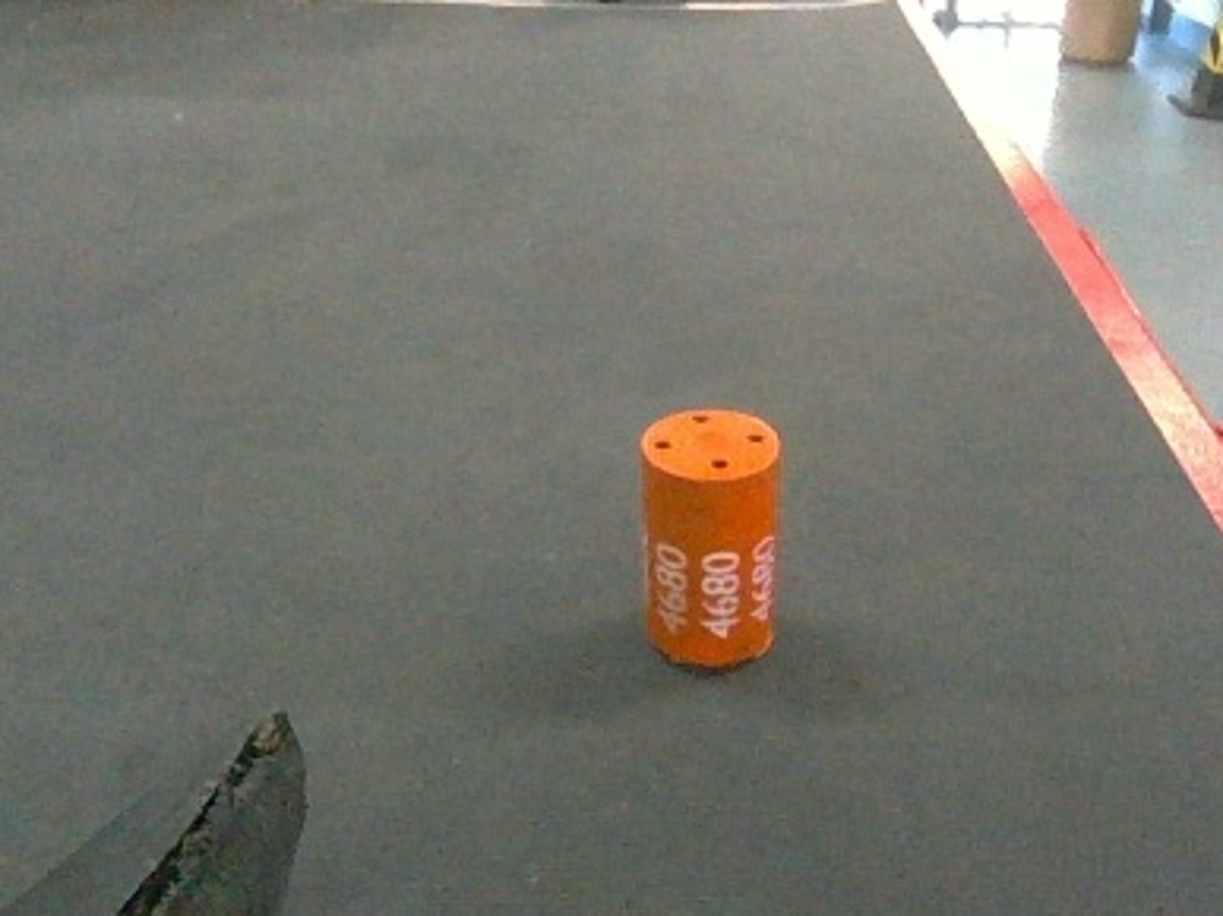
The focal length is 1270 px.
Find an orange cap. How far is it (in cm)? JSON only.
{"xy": [712, 462], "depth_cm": 40.0}
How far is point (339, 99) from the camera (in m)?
1.076
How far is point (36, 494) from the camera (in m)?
0.529
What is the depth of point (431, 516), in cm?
51.6
